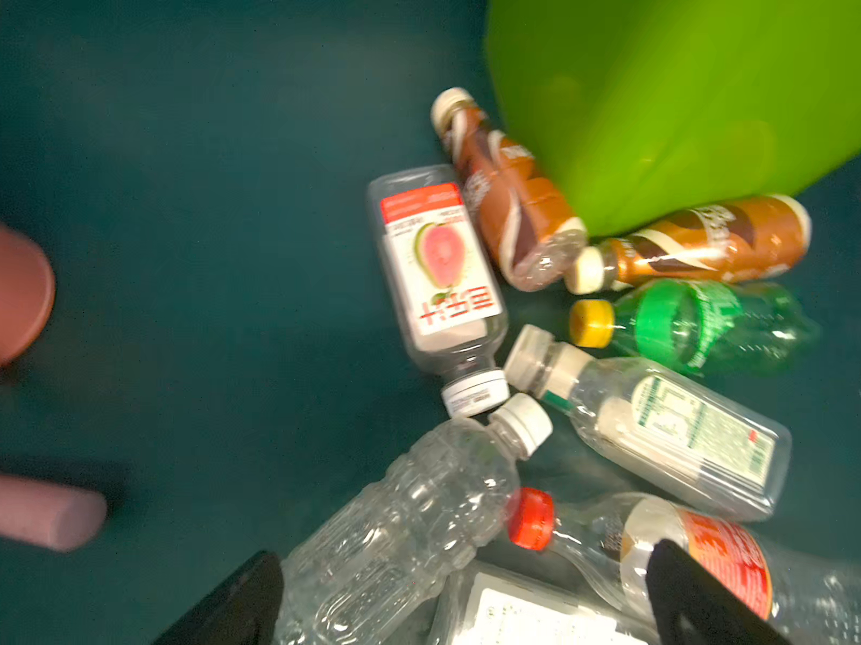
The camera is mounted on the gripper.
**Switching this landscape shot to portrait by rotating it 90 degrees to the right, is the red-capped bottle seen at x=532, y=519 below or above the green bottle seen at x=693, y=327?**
above

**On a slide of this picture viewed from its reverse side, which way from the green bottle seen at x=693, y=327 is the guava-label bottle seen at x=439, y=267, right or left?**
right

